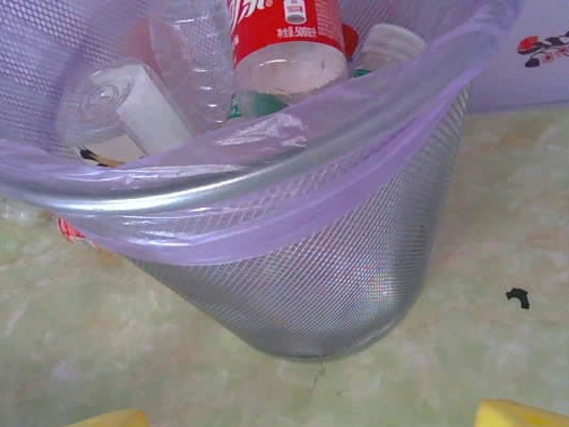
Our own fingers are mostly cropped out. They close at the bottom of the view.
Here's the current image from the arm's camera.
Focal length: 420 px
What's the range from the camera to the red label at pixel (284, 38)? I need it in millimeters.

The camera sees the red label at pixel (284, 38) at a depth of 206 mm.

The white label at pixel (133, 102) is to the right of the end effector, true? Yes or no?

no

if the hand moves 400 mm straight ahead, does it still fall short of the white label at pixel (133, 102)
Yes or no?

no

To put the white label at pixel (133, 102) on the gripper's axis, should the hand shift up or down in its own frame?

In the tool frame, pointing straight at the white label at pixel (133, 102) requires the gripper to move up.

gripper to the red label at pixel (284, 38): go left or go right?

With the gripper as reference, the red label at pixel (284, 38) sits to the left.

